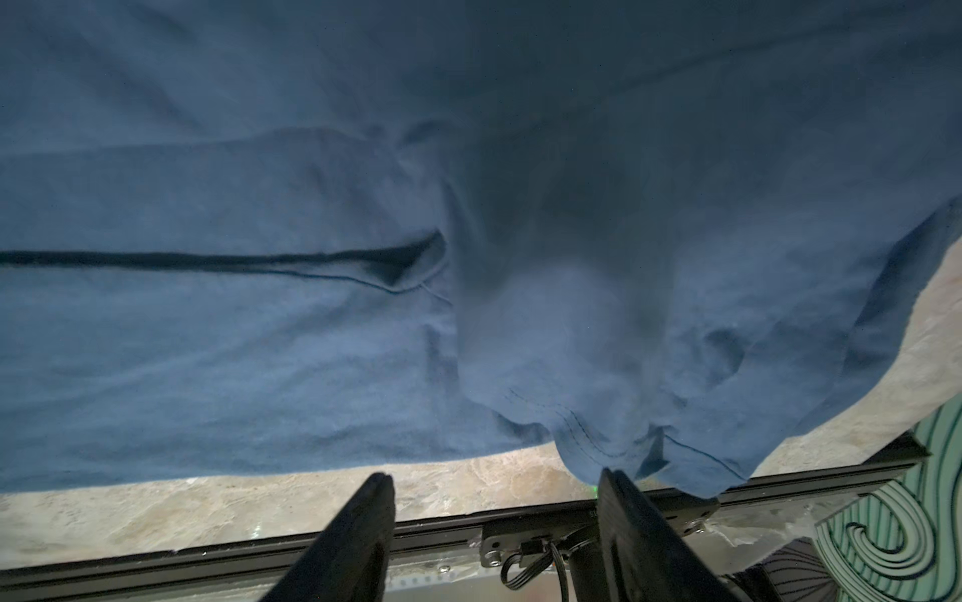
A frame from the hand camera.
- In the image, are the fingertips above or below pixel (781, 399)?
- below
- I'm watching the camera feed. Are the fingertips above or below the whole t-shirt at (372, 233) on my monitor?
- below
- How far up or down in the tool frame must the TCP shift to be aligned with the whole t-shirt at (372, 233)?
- up by 0.057 m
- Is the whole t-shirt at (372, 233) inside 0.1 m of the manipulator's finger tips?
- yes
